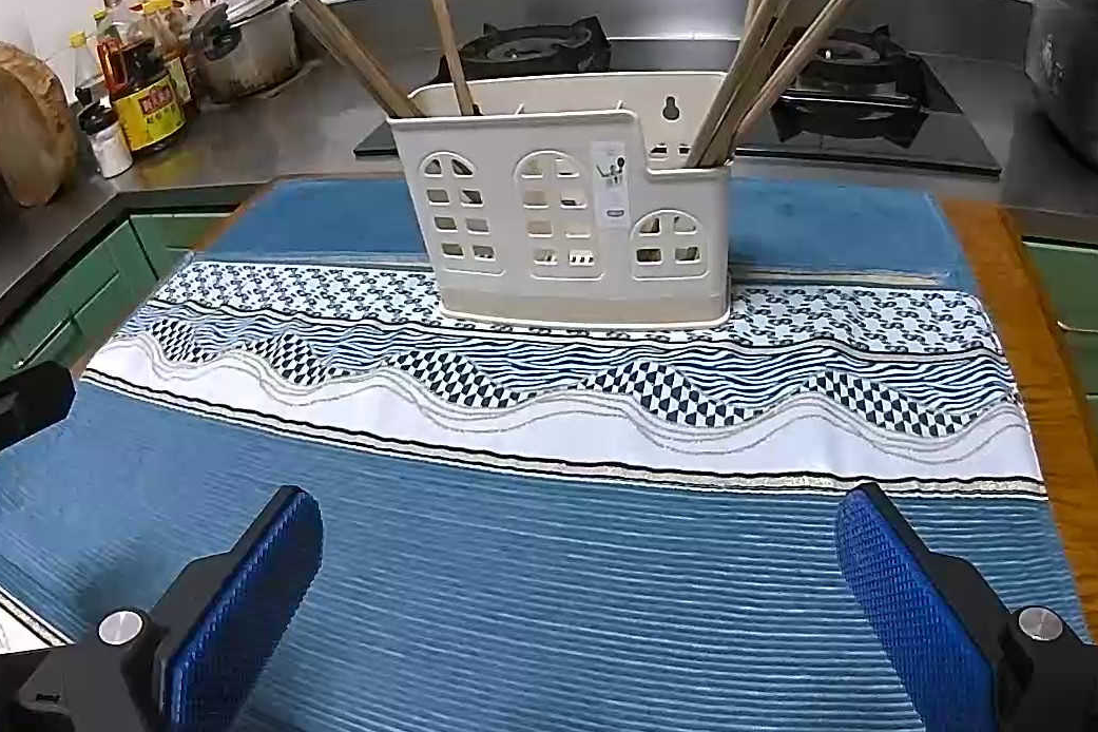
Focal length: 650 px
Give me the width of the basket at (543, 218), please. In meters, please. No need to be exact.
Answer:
Probably around 0.18 meters.
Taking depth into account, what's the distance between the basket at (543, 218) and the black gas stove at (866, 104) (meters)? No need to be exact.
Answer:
Just about 0.54 meters.
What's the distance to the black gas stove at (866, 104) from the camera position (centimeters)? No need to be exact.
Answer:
Maybe 70 centimeters.
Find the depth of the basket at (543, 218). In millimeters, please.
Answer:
Roughly 364 millimeters.
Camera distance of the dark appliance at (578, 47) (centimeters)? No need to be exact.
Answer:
The dark appliance at (578, 47) sits about 82 centimeters away.
